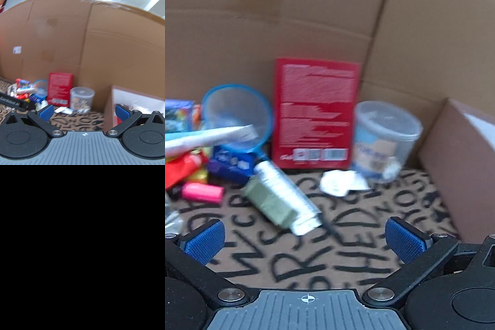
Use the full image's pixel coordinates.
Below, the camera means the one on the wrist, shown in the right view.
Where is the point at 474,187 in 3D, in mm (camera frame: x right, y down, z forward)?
(191, 30, 295)

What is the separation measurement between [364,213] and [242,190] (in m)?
0.147

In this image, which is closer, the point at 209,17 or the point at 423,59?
the point at 209,17

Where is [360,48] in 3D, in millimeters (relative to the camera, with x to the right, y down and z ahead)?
(44, -155, 316)

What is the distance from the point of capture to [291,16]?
0.895ft

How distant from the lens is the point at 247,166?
0.949 ft

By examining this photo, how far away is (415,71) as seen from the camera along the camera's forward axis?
0.343 m

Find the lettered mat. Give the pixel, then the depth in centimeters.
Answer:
(303, 266), 22.5 centimeters

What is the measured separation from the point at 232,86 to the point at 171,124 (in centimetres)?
10.3

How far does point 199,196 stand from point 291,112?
0.467ft

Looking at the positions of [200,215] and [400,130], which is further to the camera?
[400,130]

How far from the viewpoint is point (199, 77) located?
0.296 meters

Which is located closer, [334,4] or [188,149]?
[188,149]

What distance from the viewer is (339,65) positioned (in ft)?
0.947

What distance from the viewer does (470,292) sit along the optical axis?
0.055 m

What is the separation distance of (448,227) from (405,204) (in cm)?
7.1

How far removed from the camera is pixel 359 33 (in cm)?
30.3

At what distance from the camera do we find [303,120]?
301 mm
